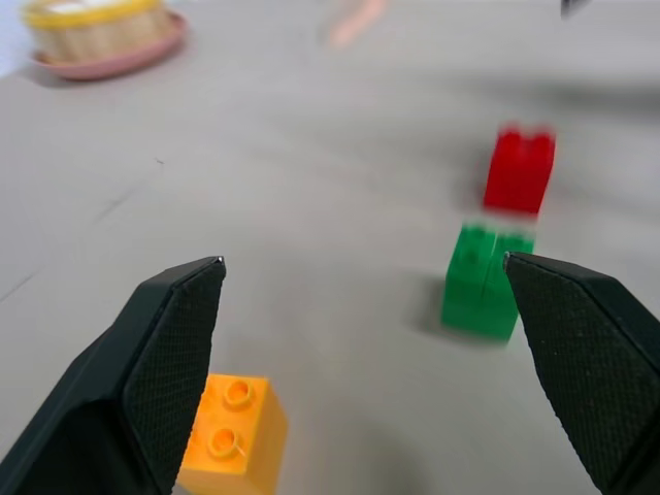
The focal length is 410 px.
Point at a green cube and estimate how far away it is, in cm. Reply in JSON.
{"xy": [484, 281], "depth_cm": 16.3}
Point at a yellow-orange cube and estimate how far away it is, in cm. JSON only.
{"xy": [228, 448], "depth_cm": 12.6}
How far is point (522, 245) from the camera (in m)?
0.17
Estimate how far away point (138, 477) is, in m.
0.06
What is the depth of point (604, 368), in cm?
6.6
